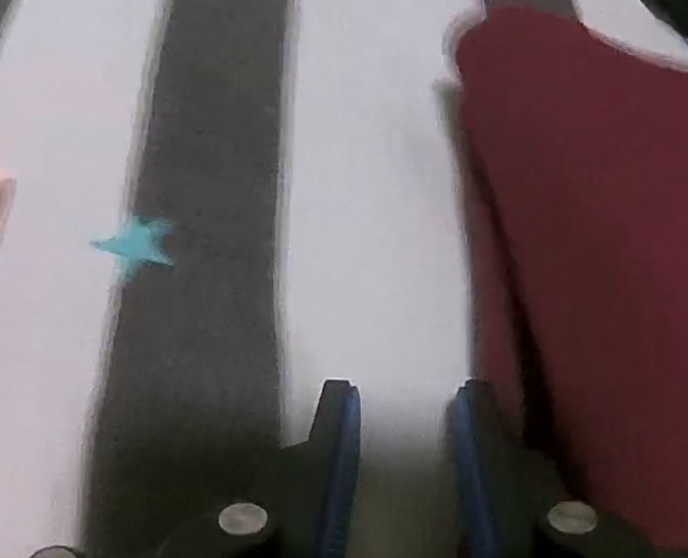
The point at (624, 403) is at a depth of 4.3 inches.
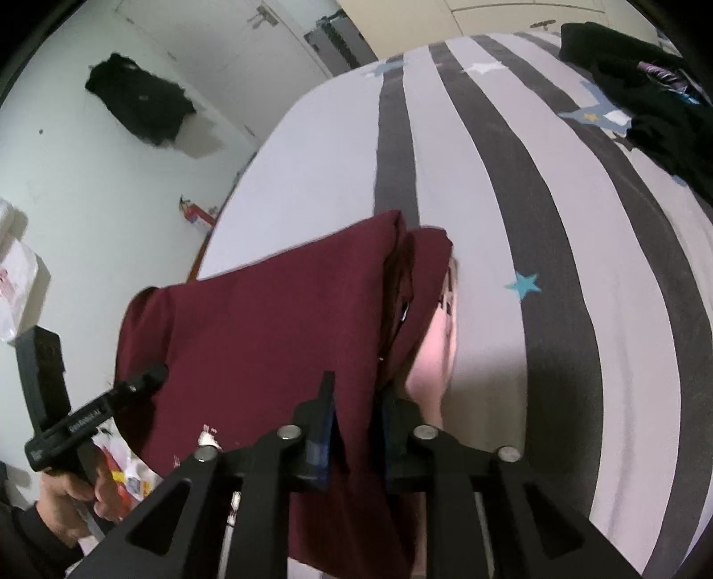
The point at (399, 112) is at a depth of 11.6 inches.
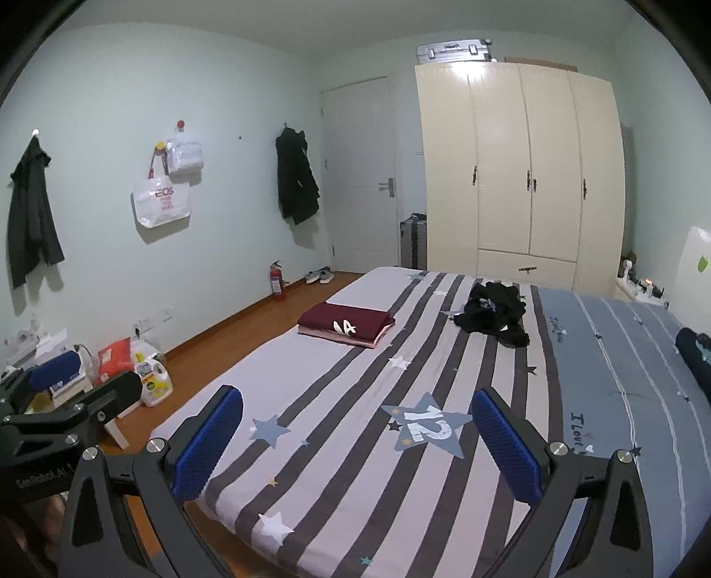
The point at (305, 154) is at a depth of 87.1 inches.
